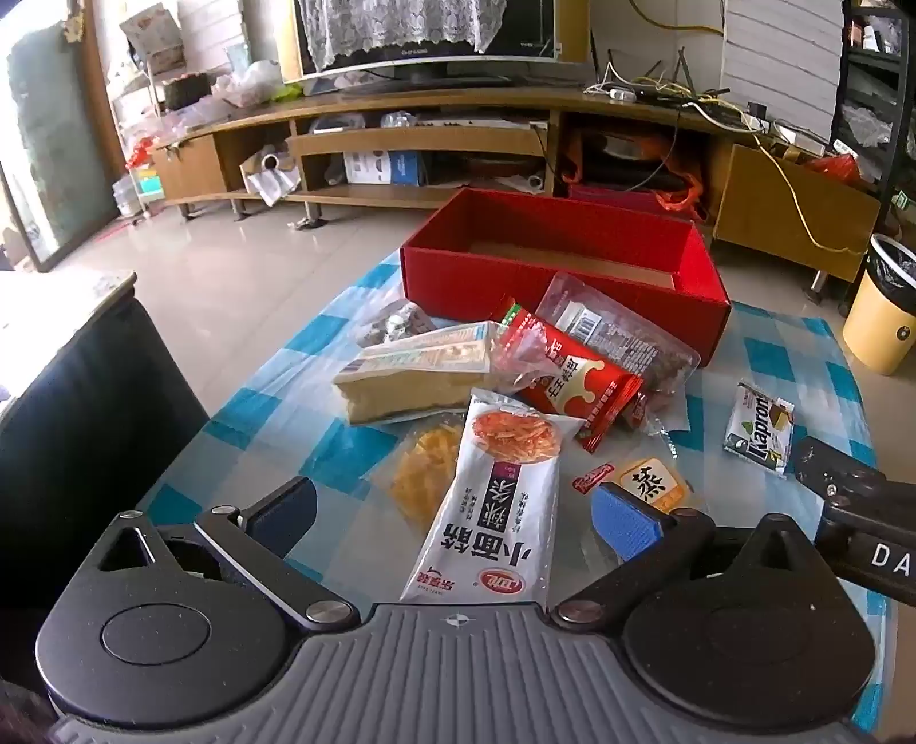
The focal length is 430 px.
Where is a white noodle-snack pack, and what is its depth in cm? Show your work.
Location: (488, 549)
Edge pixels: (445, 496), (554, 529)
Size in pixels = √((554 - 445)² + (529 - 496)²) = 114 px
Real size ≈ 5.9 cm
Distance = focal length × real size / size in pixels = 430 × 5.9 / 114 = 22.3 cm
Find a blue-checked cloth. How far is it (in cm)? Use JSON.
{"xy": [281, 427], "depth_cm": 31.5}
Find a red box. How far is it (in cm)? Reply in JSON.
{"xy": [443, 274], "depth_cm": 36.1}
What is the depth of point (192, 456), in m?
0.298
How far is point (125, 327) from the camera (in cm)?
25.4
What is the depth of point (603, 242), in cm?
46.4
